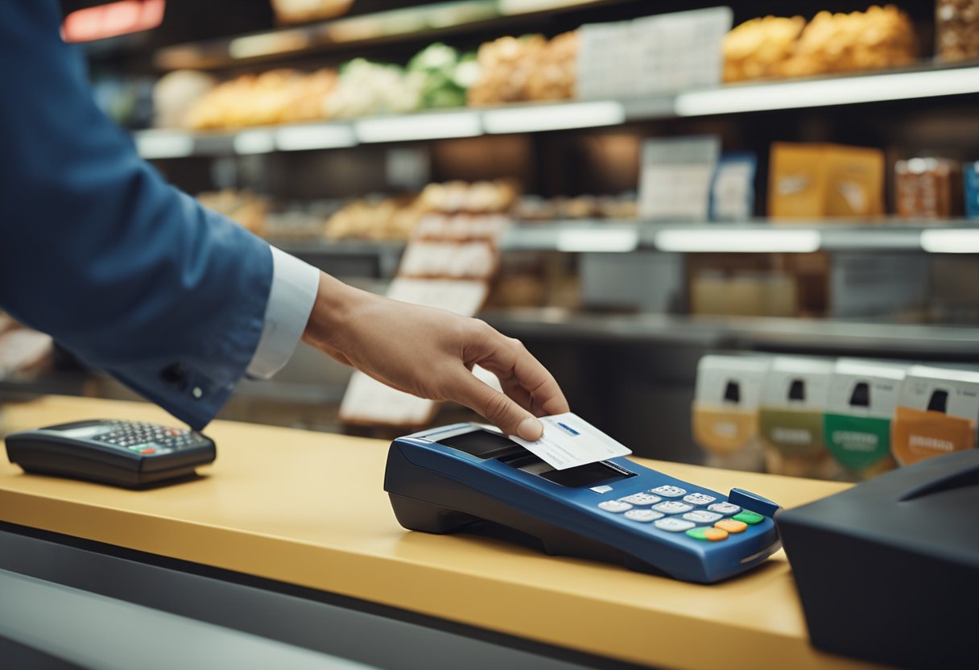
What's the distance between the payment terminal at (578, 506) and the point at (43, 175)?
31.3 centimeters.

how far between the product packaging at (861, 415) and the white credit card at (572, 443)
35.6 centimeters.

Compare the product packaging at (861, 415) with the white shirt cuff: which one is closer to the camera?
The white shirt cuff.

For this image, determine the depth of the white credit card.
80.2 centimeters.

Calculate the distance from the point at (252, 555) to the white shirt cuff at (284, 312).
13.4 centimeters.

Are the camera and the payment terminal at (578, 506) separated by more than 170 centimeters? Reply YES or NO.
NO.

